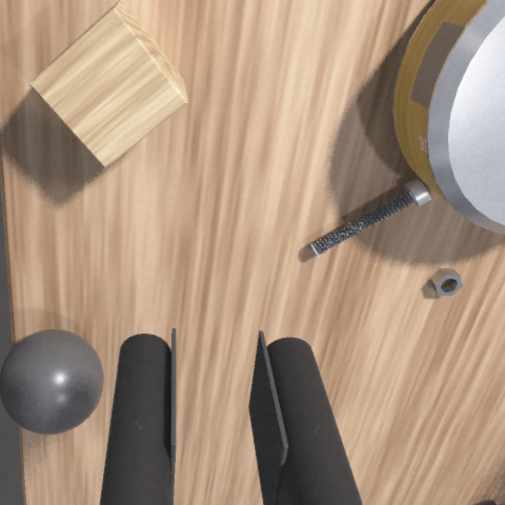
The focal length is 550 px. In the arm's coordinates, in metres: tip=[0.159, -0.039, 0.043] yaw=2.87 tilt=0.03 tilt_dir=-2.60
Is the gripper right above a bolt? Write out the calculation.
Bolt: pixel (380, 214)
Spot straight below the gripper: (189, 180)
Error right in the image ≈ 0.069 m
Error up in the image ≈ -0.008 m
Image right, in the arm's axes = (cos(yaw), sin(yaw)) = (cos(2.87), sin(2.87)) = (-0.963, 0.268)
Image up, in the arm's axes = (-sin(yaw), cos(yaw)) = (-0.268, -0.963)
Move = error right × image right + error up × image up = 0.069 × (-0.963, 0.268) + (-0.008) × (-0.268, -0.963) = (-0.064, 0.026) m
Target = tip + move = (0.159, -0.039) + (-0.064, 0.026) = (0.095, -0.013) m
Distance to move = √((-0.064)² + 0.026²) = 0.069 m
Lined up (within 0.02 m)? 0.069 ≥ 0.02, so no
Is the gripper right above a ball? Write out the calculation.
Ball: pixel (51, 382)
Spot straight below the gripper: (189, 180)
Error right in the image ≈ -0.048 m
Error up in the image ≈ -0.063 m
Image right, in the arm's axes = (cos(yaw), sin(yaw)) = (cos(2.87), sin(2.87)) = (-0.963, 0.268)
Image up, in the arm's axes = (-sin(yaw), cos(yaw)) = (-0.268, -0.963)
Move = error right × image right + error up × image up = -0.048 × (-0.963, 0.268) + (-0.063) × (-0.268, -0.963) = (0.063, 0.048) m
Target = tip + move = (0.159, -0.039) + (0.063, 0.048) = (0.222, 0.009) m
Distance to move = √(0.063² + 0.048²) = 0.079 m
Lined up (within 0.02 m)? 0.079 ≥ 0.02, so no
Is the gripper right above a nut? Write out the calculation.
Nut: pixel (450, 285)
Spot straight below the gripper: (189, 180)
Error right in the image ≈ 0.105 m
Error up in the image ≈ -0.041 m
Image right, in the arm's axes = (cos(yaw), sin(yaw)) = (cos(2.87), sin(2.87)) = (-0.963, 0.268)
Image up, in the arm's axes = (-sin(yaw), cos(yaw)) = (-0.268, -0.963)
Move = error right × image right + error up × image up = 0.105 × (-0.963, 0.268) + (-0.041) × (-0.268, -0.963) = (-0.090, 0.068) m
Target = tip + move = (0.159, -0.039) + (-0.090, 0.068) = (0.069, 0.029) m
Distance to move = √((-0.090)² + 0.068²) = 0.113 m
Lined up (within 0.02 m)? 0.113 ≥ 0.02, so no
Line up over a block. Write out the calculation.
Block: pixel (112, 85)
Spot straight below the gripper: (189, 180)
Error right in the image ≈ -0.024 m
Error up in the image ≈ 0.039 m
Image right, in the arm's axes = (cos(yaw), sin(yaw)) = (cos(2.87), sin(2.87)) = (-0.963, 0.268)
Image up, in the arm's axes = (-sin(yaw), cos(yaw)) = (-0.268, -0.963)
Move = error right × image right + error up × image up = -0.024 × (-0.963, 0.268) + 0.039 × (-0.268, -0.963) = (0.013, -0.044) m
Target = tip + move = (0.159, -0.039) + (0.013, -0.044) = (0.172, -0.083) m
Distance to move = √(0.013² + (-0.044)²) = 0.046 m
Lined up before the move (within 0.02 m)? 0.046 ≥ 0.02, so no
